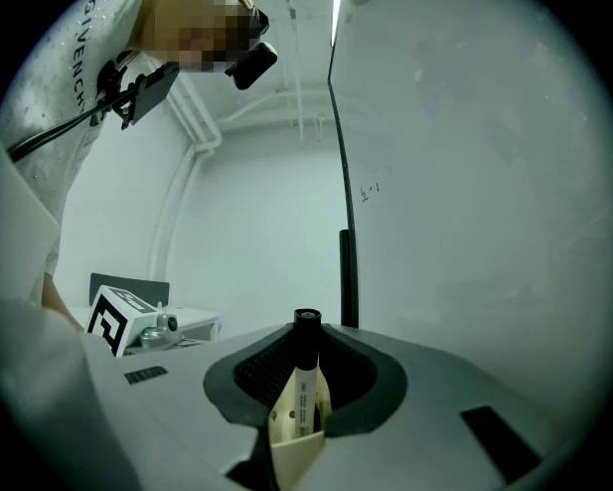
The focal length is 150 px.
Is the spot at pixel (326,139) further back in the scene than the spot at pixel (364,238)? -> Yes
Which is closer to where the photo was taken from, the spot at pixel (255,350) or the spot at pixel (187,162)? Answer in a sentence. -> Measured from the camera, the closer of the spot at pixel (255,350) and the spot at pixel (187,162) is the spot at pixel (255,350).
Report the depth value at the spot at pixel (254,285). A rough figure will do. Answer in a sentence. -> The distance from the camera to the spot at pixel (254,285) is 1.5 m.
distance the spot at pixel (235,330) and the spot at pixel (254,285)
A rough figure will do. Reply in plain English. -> Straight-line distance, the spot at pixel (235,330) to the spot at pixel (254,285): 0.5 m.
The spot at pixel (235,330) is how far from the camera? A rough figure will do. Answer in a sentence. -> Looking through the camera, the spot at pixel (235,330) is about 1.4 m away.
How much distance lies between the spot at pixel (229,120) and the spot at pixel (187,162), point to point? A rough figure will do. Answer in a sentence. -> Between the spot at pixel (229,120) and the spot at pixel (187,162), the distance is 0.8 m.
